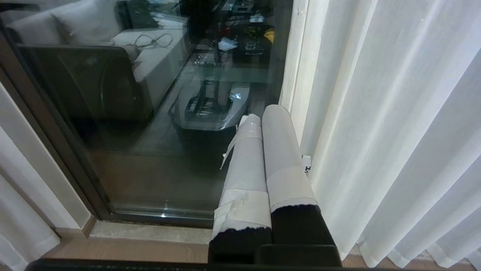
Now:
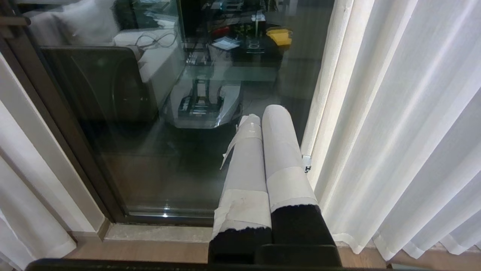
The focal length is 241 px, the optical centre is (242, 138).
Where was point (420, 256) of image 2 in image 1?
[405, 265]
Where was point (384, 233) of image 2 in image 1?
[368, 240]
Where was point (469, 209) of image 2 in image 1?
[453, 219]
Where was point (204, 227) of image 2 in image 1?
[189, 227]
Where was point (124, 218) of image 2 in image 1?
[110, 216]
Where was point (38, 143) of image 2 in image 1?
[19, 139]
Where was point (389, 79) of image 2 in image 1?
[360, 83]
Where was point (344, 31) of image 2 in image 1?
[300, 34]
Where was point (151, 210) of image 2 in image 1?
[139, 209]
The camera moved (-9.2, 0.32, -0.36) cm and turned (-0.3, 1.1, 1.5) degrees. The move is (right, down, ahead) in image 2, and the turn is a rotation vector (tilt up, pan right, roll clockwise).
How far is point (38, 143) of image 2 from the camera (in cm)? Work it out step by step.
Same point in image 1: (19, 139)
Lens distortion: too large to triangulate
Depth ≈ 79.9 cm
